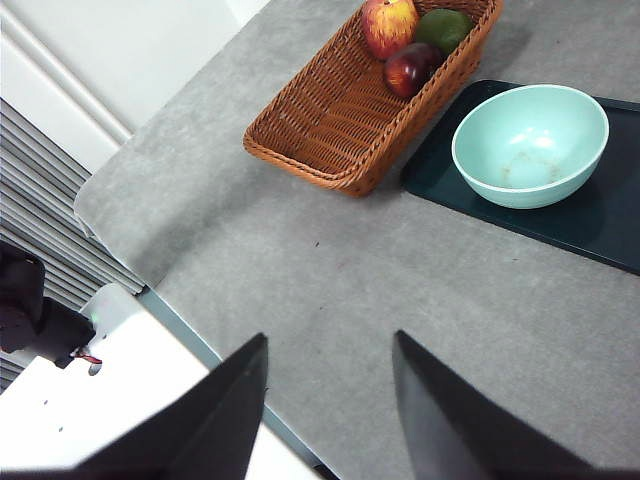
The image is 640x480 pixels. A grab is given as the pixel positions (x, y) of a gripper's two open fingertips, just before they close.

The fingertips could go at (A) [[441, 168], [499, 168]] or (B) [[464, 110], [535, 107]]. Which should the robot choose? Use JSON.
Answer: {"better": "A", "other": "finger_hits_object"}

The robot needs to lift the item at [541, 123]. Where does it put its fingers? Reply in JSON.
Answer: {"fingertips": [[501, 232], [513, 186]]}

